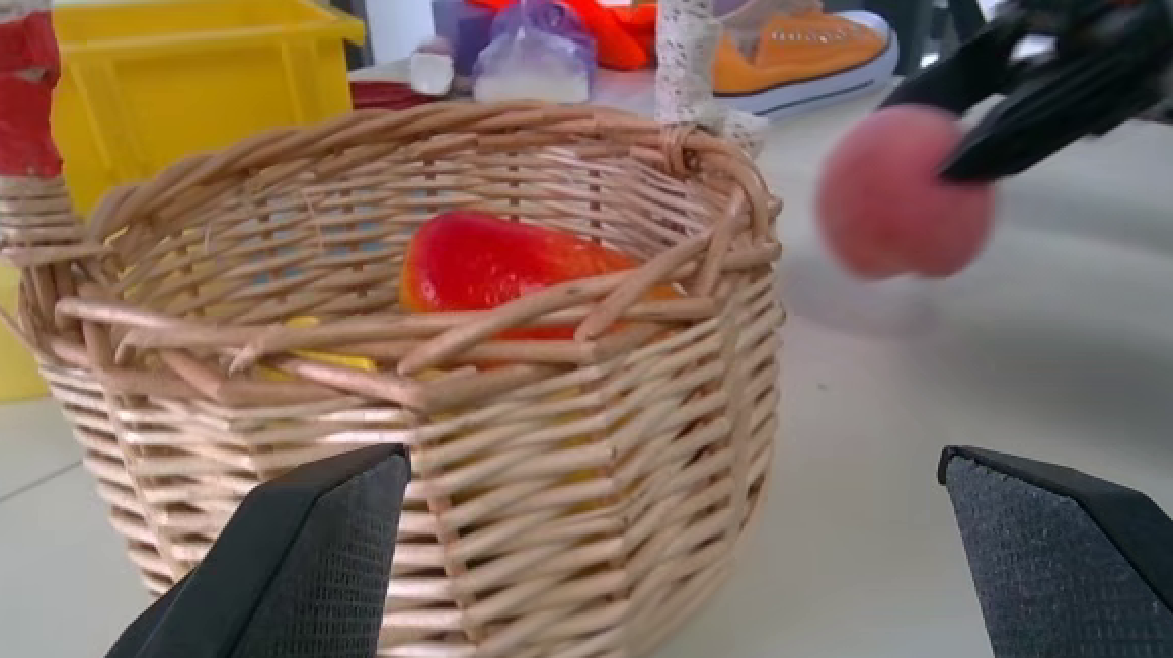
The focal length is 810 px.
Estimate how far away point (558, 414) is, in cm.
16.0
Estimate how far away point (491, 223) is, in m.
0.256
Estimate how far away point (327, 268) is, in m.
0.296
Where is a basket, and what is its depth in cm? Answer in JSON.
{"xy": [466, 476], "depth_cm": 15.8}
